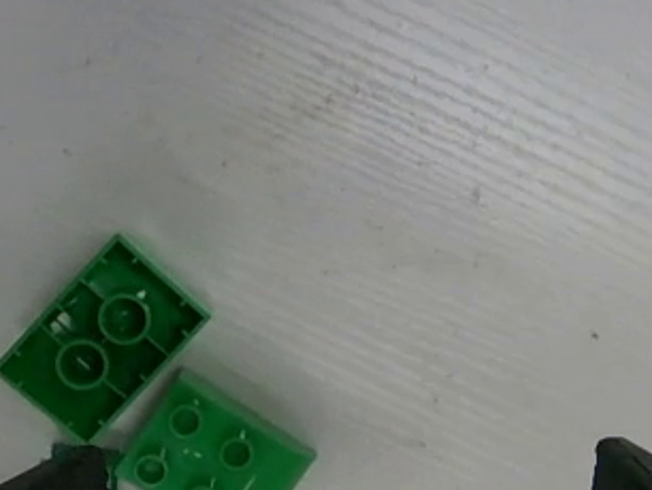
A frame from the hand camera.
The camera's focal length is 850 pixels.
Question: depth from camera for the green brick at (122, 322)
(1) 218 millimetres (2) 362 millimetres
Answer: 1

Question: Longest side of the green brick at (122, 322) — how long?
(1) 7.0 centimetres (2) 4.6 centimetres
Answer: 2

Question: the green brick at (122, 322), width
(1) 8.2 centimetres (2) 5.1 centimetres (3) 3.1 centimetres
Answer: 3

